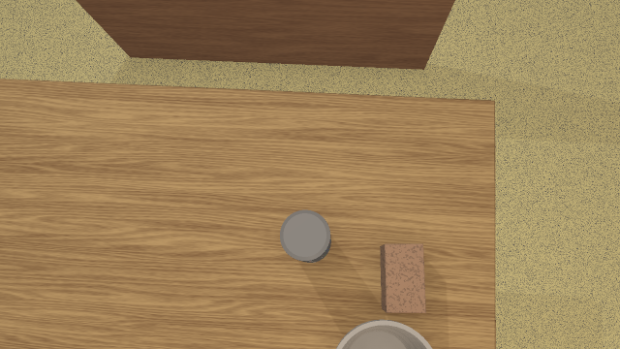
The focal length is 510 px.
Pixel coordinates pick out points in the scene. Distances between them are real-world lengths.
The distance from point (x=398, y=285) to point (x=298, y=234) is 141 mm.
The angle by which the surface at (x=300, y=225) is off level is 0 degrees.
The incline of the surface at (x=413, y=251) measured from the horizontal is 0 degrees.
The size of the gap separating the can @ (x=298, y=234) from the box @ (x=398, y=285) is 63 mm.
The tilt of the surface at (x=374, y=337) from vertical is 89 degrees.
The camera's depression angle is 79 degrees.
